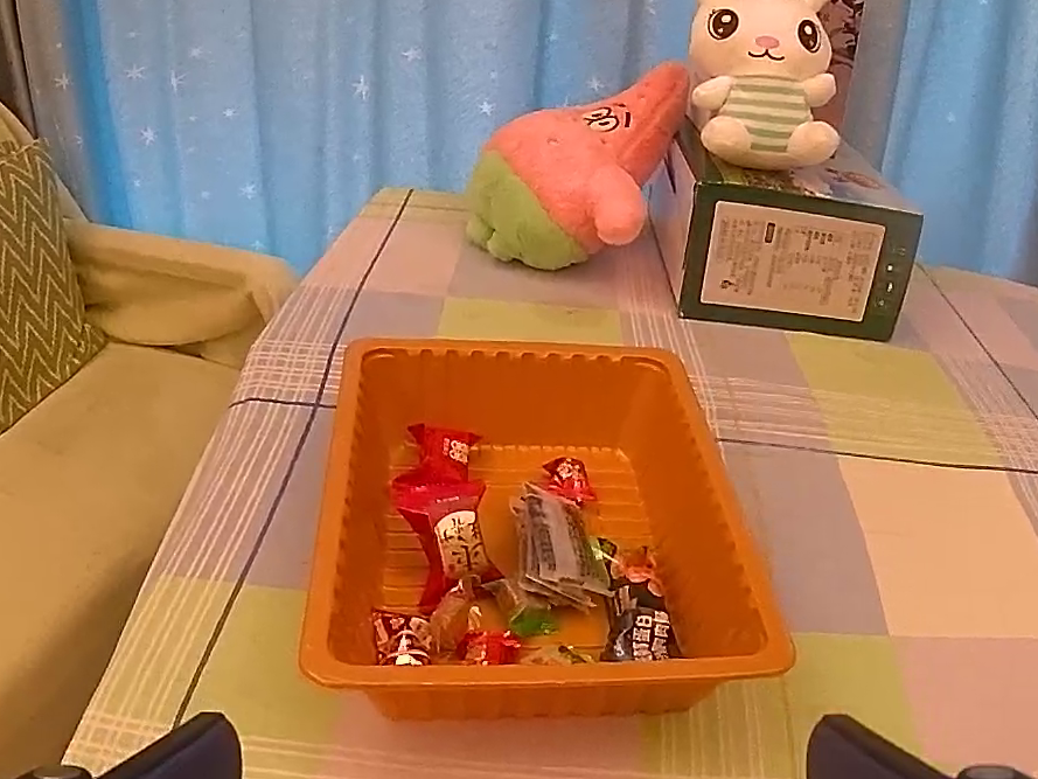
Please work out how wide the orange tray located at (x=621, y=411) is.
Looks like 0.212 meters.
